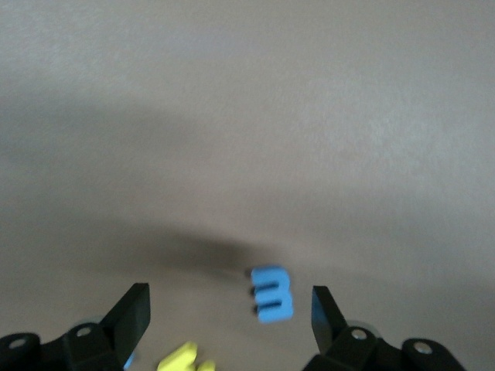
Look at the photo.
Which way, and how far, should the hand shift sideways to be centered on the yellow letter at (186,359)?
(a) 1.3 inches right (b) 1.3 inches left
(b) 1.3 inches left
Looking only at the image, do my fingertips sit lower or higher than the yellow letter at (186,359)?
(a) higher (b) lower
(a) higher
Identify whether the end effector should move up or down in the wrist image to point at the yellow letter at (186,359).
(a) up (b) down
(b) down
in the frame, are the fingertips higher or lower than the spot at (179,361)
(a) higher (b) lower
(a) higher
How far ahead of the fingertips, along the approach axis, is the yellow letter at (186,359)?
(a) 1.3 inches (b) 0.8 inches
(a) 1.3 inches
